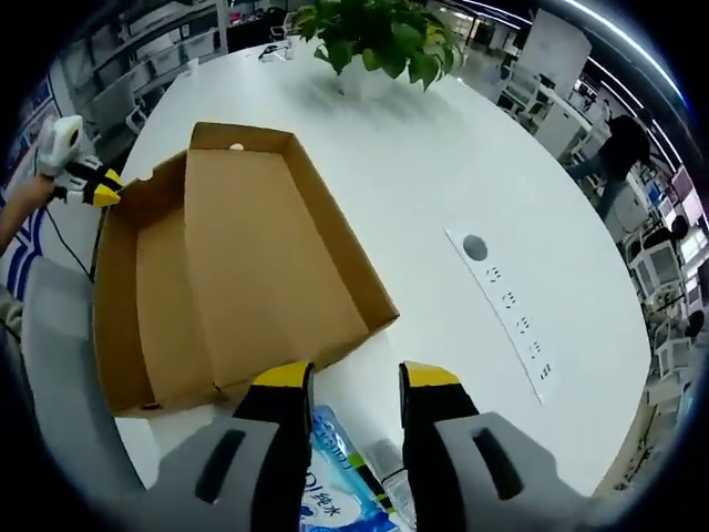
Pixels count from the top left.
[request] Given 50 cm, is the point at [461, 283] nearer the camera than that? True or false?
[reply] true
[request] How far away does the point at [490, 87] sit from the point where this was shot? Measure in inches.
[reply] roughly 102.3 in
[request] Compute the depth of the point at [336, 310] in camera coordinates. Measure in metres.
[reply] roughly 0.221 m
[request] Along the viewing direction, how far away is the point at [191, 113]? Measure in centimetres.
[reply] roughly 44.2 cm
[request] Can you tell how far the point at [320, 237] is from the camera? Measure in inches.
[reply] roughly 10.5 in
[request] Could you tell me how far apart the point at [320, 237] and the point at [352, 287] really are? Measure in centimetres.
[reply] roughly 7.2 cm
